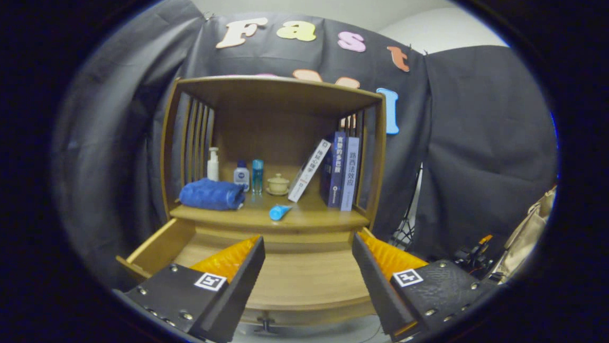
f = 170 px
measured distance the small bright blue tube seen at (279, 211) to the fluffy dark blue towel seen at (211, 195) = 0.187 m
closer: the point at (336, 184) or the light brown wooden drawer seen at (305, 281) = The light brown wooden drawer seen at (305, 281)
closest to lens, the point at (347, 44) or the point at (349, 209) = The point at (349, 209)
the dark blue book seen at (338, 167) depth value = 0.526 m
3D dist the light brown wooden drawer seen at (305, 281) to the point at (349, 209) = 0.281 m
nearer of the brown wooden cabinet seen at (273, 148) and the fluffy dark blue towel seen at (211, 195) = The fluffy dark blue towel
